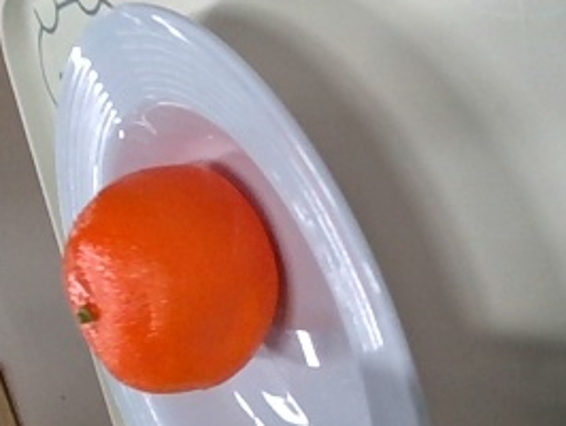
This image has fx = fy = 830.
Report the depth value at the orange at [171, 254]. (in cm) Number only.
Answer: 24.2
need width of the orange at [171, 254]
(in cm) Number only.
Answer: 6.4
